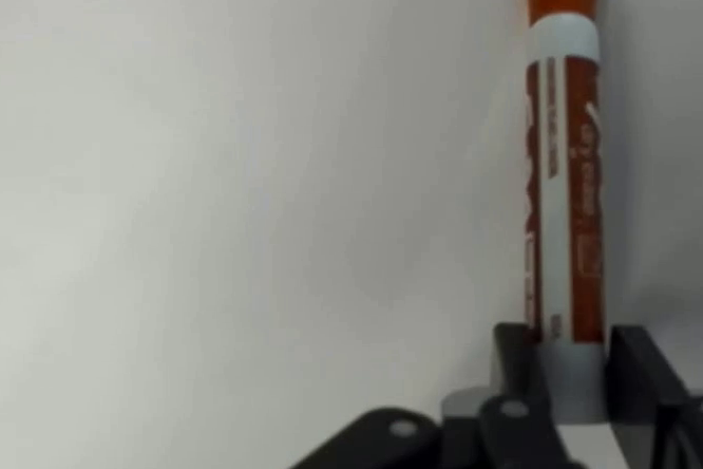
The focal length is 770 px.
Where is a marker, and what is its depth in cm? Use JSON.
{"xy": [564, 240], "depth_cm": 17.4}
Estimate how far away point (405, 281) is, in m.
0.20
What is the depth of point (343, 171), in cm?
19.7
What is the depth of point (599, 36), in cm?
19.4
